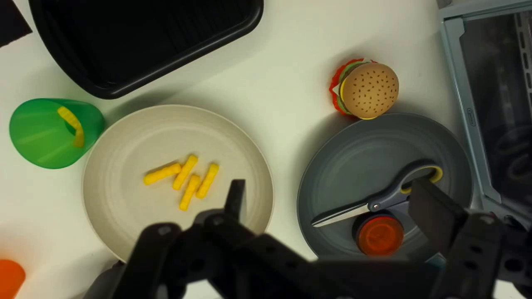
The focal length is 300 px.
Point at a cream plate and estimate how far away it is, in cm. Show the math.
Position in the image: (137, 140)
Edges: (82, 195), (264, 158)
Size in the image = √((264 − 82)² + (195 − 158)²) = 186 px
Actual size ≈ 23.8 cm
Depth = focal length × actual size ÷ size in the image = 300 × 23.8 ÷ 186 = 38.4 cm
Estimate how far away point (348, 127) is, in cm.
39.6
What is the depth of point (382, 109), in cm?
36.4
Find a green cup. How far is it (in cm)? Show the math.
Position in the image: (41, 135)
Edges: (57, 98), (57, 168)
Size in the image = 168 − 98 = 70 px
Actual size ≈ 7.9 cm
Depth = focal length × actual size ÷ size in the image = 300 × 7.9 ÷ 70 = 33.9 cm
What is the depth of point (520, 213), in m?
0.385
